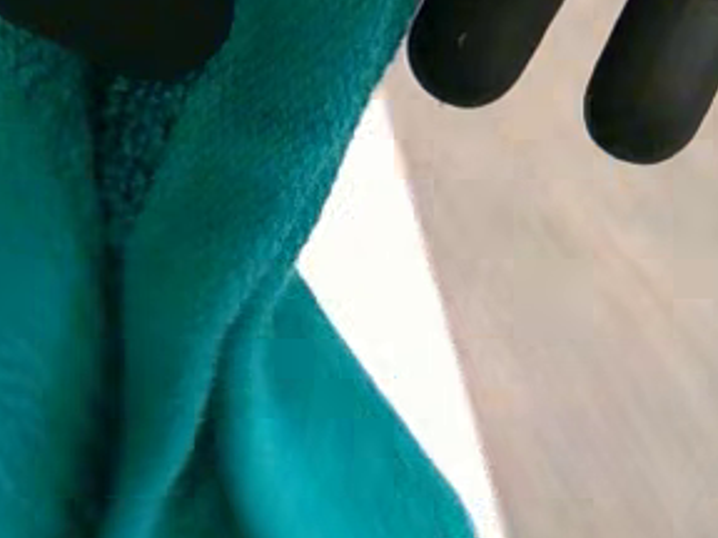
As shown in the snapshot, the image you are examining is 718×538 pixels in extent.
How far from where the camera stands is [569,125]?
2.394 ft

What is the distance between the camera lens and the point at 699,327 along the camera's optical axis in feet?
2.089

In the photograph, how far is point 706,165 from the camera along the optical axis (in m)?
0.670

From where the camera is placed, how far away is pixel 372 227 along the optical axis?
0.642 meters

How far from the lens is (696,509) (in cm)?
60.2

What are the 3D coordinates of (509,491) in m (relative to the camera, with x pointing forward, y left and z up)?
(0.657, -0.097, -0.141)

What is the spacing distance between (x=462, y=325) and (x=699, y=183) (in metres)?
0.191

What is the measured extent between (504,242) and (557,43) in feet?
0.558

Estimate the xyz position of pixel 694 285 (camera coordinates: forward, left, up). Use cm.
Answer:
(64.6, -21.7, -0.9)

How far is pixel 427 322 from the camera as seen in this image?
678 millimetres

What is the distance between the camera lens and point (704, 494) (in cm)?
60.3

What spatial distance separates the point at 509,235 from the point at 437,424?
0.174 meters

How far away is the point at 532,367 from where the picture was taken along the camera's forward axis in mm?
678

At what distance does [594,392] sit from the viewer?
65.4cm

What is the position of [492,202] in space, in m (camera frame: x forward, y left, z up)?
(0.737, -0.100, 0.050)
